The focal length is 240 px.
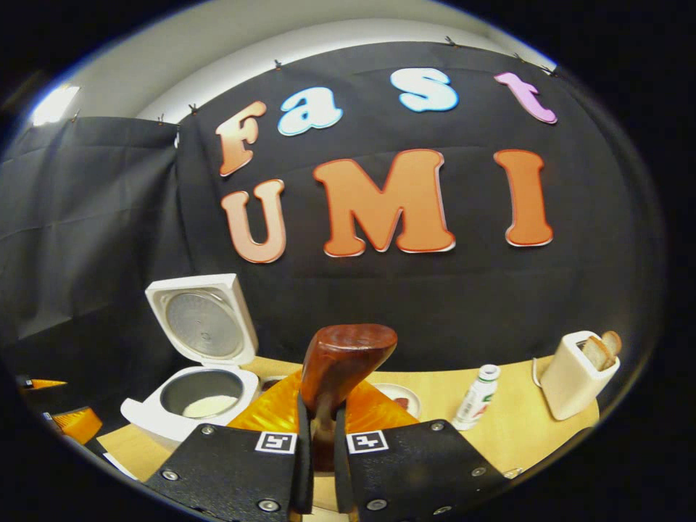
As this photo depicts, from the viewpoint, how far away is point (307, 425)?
7.0cm

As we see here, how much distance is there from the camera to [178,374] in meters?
0.362

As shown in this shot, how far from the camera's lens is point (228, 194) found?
0.787m

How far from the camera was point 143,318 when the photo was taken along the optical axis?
642 mm

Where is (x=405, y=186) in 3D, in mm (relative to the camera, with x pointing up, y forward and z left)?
(223, 581, -158)

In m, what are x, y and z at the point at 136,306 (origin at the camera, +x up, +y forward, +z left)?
(-0.203, 0.621, 0.829)

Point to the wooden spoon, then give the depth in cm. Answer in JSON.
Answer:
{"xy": [334, 369], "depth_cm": 7.2}

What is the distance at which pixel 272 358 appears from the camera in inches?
35.26

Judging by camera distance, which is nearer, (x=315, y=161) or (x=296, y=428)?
(x=296, y=428)

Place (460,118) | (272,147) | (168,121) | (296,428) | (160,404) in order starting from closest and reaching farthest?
1. (296,428)
2. (160,404)
3. (460,118)
4. (272,147)
5. (168,121)

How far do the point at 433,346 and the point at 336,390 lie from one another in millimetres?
677

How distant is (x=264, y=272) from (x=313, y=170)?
443mm

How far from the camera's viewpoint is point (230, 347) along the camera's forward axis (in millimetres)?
405

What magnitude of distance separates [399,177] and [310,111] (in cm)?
39.2

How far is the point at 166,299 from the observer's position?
35.8cm

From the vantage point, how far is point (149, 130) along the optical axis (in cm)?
64.9

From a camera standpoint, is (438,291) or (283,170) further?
(283,170)

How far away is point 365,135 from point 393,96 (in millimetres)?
190
